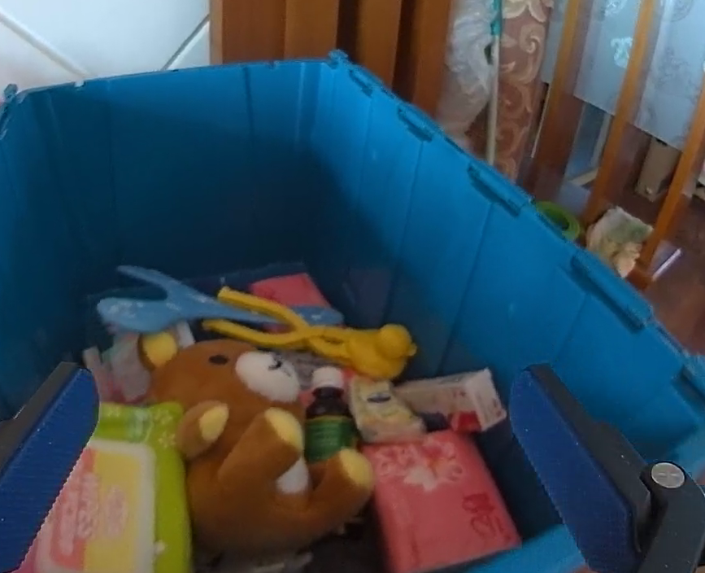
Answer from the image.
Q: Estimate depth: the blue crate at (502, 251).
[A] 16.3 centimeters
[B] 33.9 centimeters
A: [B] 33.9 centimeters
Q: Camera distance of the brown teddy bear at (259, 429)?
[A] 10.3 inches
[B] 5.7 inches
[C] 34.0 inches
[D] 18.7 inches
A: [A] 10.3 inches
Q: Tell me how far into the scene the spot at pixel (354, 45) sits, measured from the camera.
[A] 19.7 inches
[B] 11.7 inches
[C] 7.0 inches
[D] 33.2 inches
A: [D] 33.2 inches
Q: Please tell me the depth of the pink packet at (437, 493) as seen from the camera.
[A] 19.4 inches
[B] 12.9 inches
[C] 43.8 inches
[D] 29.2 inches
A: [B] 12.9 inches
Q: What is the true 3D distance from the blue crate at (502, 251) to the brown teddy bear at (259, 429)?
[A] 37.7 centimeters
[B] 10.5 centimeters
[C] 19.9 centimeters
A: [C] 19.9 centimeters
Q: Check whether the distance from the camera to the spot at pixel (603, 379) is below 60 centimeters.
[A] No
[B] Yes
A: [B] Yes
